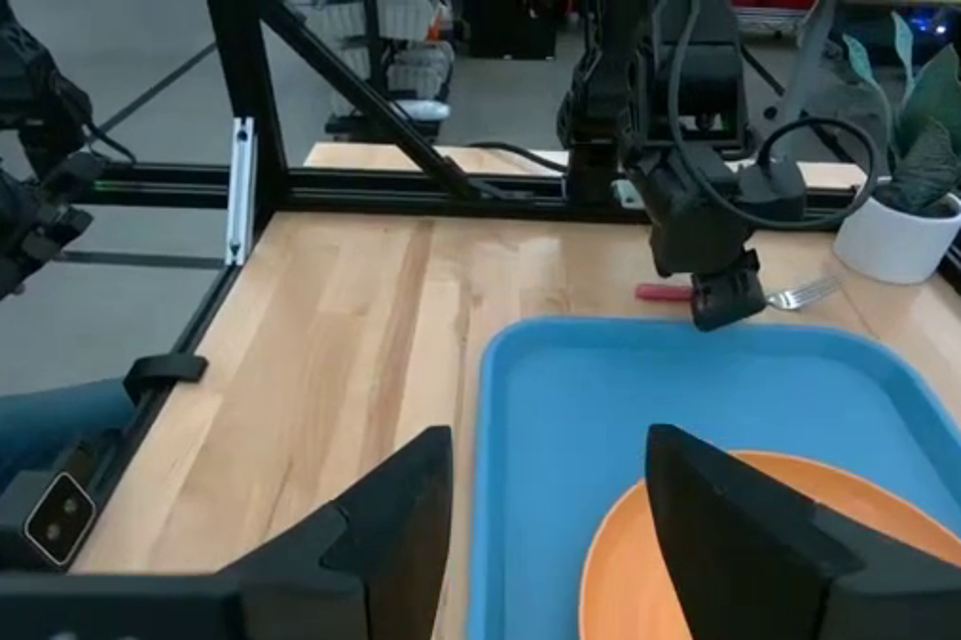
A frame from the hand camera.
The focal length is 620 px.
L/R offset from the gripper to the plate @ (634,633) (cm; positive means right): 6.9
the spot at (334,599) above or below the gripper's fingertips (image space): below
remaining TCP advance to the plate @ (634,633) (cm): 16.3
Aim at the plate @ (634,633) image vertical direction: down
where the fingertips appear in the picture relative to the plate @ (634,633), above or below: above
